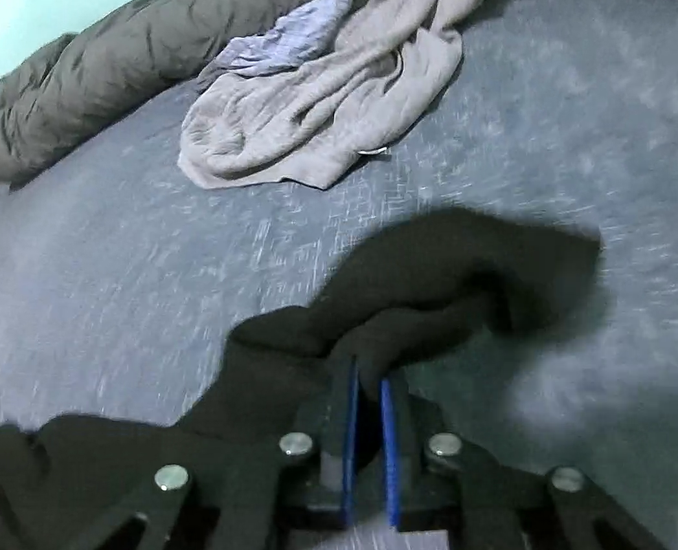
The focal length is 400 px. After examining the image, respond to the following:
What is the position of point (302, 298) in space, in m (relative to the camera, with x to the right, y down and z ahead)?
(-0.027, 0.017, 0.292)

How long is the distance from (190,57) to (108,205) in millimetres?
299

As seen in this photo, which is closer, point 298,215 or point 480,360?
point 480,360

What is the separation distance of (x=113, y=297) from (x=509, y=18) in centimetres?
58.7

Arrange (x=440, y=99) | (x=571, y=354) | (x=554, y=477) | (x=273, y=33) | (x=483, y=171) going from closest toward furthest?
1. (x=554, y=477)
2. (x=571, y=354)
3. (x=483, y=171)
4. (x=440, y=99)
5. (x=273, y=33)

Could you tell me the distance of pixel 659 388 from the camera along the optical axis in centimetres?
16.5

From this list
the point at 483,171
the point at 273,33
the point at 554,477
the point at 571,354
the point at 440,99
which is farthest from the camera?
the point at 273,33

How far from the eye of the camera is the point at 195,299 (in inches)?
12.63

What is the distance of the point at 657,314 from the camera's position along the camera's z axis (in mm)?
186

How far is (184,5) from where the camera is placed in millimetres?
542

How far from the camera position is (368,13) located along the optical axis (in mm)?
445

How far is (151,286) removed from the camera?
349mm

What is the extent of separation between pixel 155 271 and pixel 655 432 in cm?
41.9

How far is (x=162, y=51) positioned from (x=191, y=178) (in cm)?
32.8

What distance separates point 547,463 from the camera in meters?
0.175

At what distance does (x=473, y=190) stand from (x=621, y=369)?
174 millimetres

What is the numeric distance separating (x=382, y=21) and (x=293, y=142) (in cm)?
21.8

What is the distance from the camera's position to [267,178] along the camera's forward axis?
0.386 metres

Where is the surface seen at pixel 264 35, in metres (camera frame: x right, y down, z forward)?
(-0.113, -0.345, 0.493)

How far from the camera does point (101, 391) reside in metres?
0.299

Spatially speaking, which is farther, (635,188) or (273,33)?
(273,33)

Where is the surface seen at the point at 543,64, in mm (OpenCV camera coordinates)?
(221, -230, 346)

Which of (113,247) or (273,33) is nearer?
(113,247)
